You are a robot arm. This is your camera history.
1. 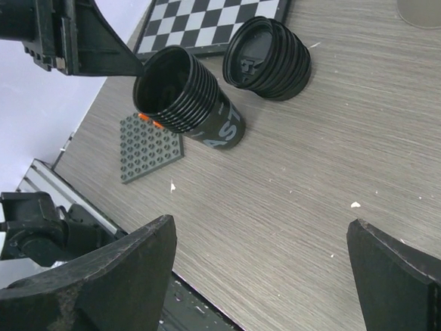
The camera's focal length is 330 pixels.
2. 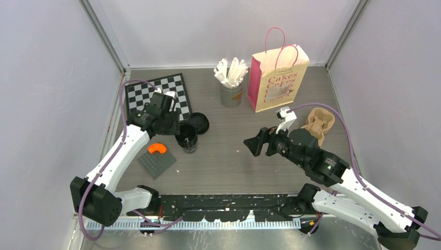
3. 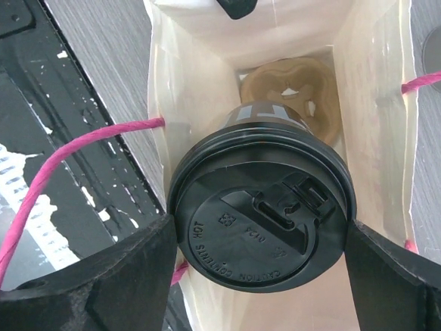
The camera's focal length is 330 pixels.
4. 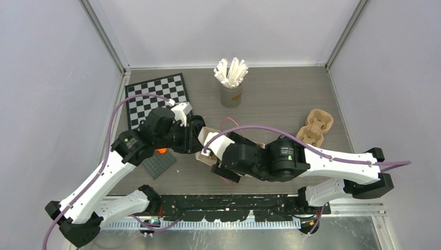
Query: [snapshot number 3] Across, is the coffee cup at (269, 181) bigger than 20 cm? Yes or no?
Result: no
